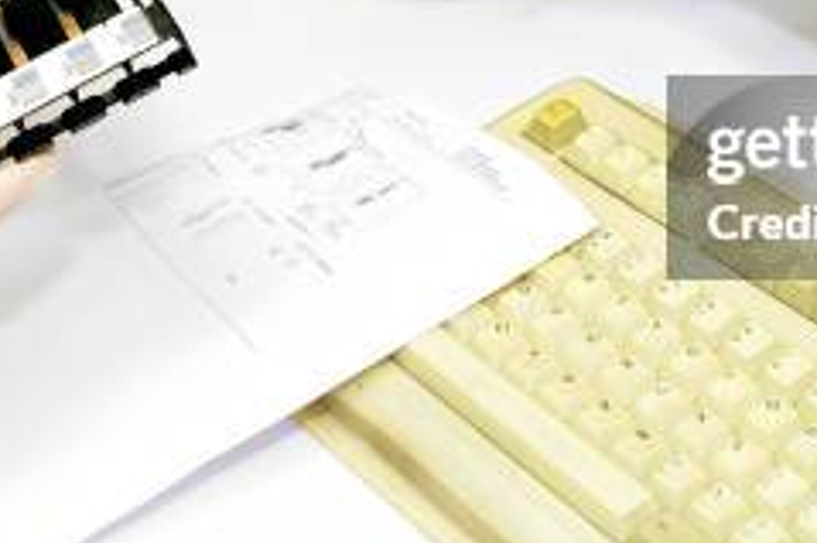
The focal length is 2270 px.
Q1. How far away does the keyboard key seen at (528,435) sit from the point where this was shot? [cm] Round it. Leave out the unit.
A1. 85

